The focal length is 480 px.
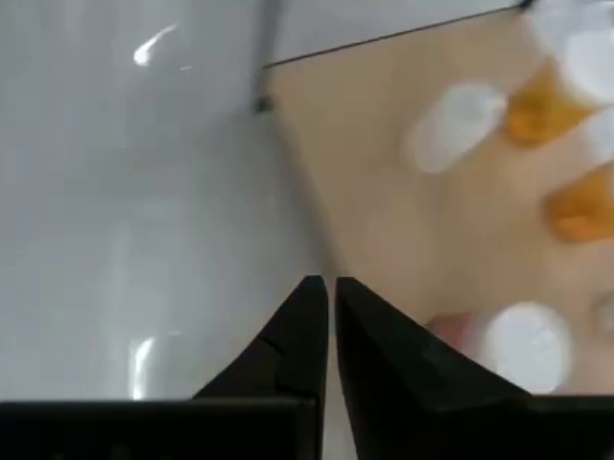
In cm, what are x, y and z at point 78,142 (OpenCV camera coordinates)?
(-15.2, -5.8, 31.2)

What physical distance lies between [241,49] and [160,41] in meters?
0.058

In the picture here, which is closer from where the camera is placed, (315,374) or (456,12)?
(315,374)

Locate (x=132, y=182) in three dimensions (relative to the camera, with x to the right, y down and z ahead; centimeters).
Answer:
(-11.6, -3.2, 31.3)

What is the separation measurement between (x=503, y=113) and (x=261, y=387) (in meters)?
0.303

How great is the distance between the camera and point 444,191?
299 mm

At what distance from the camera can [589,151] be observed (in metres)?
0.324

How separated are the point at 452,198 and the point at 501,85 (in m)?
0.093

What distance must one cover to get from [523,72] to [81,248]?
1.043 feet

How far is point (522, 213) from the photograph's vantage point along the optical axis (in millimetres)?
304

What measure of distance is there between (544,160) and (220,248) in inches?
8.69

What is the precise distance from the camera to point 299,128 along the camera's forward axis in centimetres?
29.2

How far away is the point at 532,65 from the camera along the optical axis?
334 millimetres

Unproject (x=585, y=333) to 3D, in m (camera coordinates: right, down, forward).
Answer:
(0.168, 0.062, 0.292)

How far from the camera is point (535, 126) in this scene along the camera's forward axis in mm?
300

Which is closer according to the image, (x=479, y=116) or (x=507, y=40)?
(x=479, y=116)

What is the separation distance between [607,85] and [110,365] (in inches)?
12.63

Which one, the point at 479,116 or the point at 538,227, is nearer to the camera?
the point at 479,116

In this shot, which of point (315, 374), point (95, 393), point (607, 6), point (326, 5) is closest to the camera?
point (315, 374)

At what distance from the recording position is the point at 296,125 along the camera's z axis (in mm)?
292

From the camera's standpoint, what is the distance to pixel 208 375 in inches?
11.52

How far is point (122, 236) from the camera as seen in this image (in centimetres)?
30.3

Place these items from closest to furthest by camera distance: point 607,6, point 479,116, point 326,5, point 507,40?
point 479,116, point 507,40, point 326,5, point 607,6
